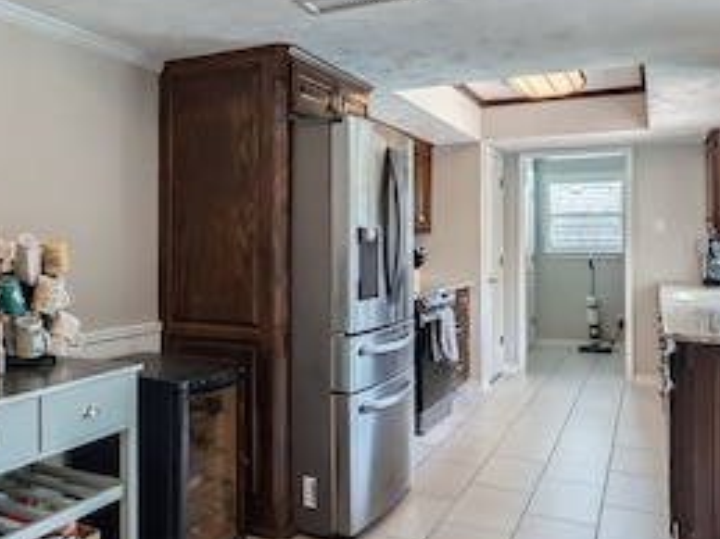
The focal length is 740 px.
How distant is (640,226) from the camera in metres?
7.21

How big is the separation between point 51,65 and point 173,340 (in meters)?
1.36

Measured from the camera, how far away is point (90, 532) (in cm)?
237

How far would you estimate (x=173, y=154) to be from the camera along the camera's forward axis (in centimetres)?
331

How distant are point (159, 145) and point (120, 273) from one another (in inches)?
25.8

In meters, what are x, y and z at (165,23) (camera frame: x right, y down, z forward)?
(-0.76, -0.95, 2.71)

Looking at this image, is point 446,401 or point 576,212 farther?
point 576,212

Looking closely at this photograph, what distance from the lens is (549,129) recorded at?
623 centimetres

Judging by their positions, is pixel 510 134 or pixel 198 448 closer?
pixel 198 448

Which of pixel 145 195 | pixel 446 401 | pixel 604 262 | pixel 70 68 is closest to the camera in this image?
pixel 70 68

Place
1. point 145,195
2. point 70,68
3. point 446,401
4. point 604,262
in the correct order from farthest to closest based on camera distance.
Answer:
1. point 604,262
2. point 446,401
3. point 145,195
4. point 70,68

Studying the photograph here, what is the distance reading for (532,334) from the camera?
9298 millimetres

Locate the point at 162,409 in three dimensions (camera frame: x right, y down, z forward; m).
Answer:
(-0.72, 0.50, 2.56)

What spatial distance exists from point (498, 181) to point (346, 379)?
13.9ft

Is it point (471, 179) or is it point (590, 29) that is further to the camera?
point (471, 179)

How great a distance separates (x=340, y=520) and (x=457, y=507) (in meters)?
0.76

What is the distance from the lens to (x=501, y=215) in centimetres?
726

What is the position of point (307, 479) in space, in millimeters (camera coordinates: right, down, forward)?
(-265, 905, 3268)

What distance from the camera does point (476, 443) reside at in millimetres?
4941

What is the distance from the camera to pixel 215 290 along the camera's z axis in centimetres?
326

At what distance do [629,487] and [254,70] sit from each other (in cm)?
285

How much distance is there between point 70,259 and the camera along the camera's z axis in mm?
2770

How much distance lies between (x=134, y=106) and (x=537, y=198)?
6.78m
